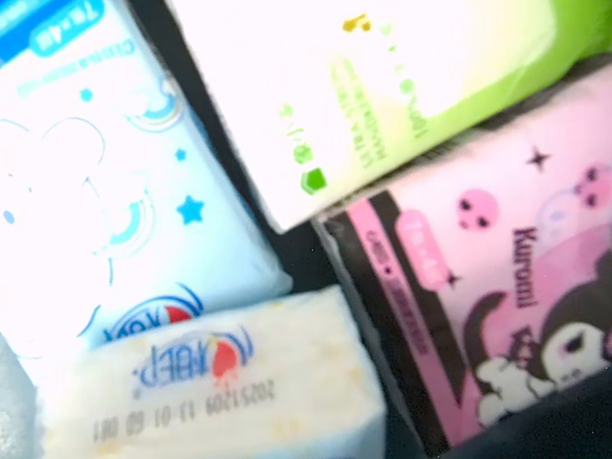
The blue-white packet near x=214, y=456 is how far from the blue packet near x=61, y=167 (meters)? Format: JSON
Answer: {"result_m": 0.053}
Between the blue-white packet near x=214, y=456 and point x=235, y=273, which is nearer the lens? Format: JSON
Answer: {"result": "blue-white packet near x=214, y=456"}
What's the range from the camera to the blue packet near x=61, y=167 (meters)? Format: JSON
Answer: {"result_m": 0.093}
